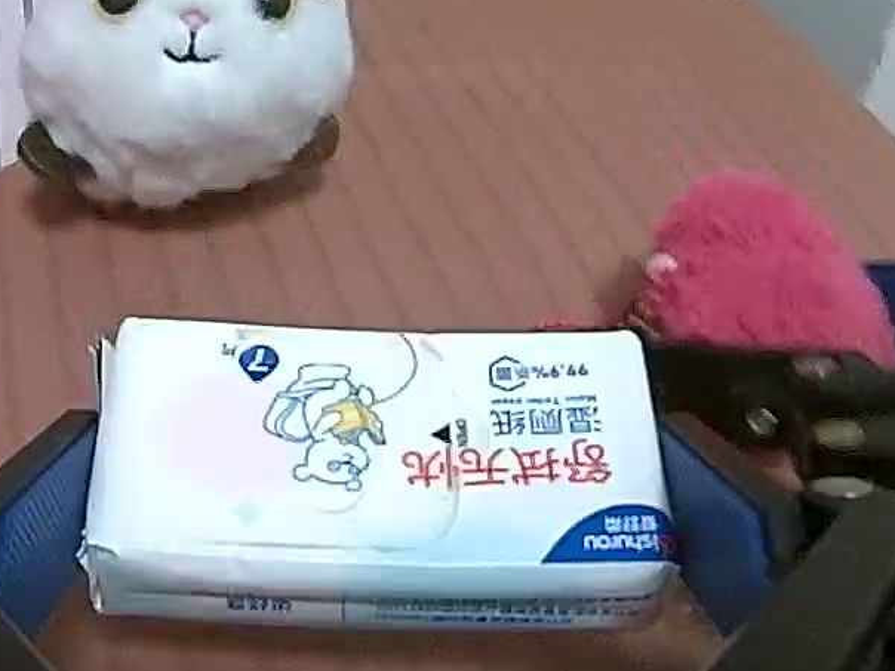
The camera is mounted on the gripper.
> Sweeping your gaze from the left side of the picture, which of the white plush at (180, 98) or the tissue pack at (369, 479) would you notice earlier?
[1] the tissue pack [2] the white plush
2
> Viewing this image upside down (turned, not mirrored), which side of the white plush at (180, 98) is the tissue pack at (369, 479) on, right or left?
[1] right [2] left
2
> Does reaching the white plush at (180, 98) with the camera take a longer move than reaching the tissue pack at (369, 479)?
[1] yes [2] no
1
